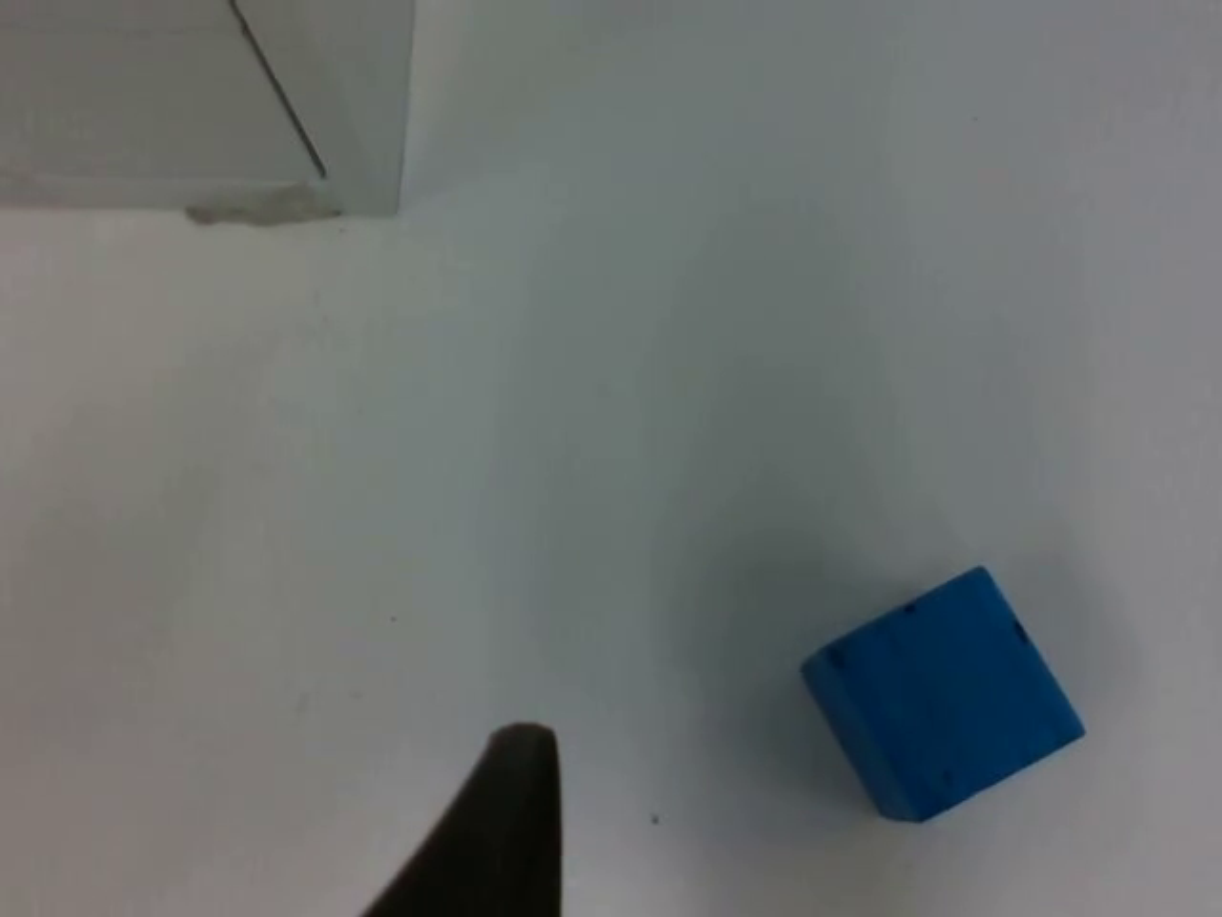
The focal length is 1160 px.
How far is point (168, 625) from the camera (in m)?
0.365
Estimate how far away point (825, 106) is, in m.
0.402
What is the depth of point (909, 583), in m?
0.357
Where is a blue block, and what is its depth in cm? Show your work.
Location: (944, 696)
Endpoints: (843, 751), (1036, 646)
Apparent size = √((1036 - 843)² + (751 - 646)²) = 220 px
Actual size ≈ 6.2 cm
Distance = focal length · actual size / apparent size = 1160 · 6.2 / 220 = 32.7 cm
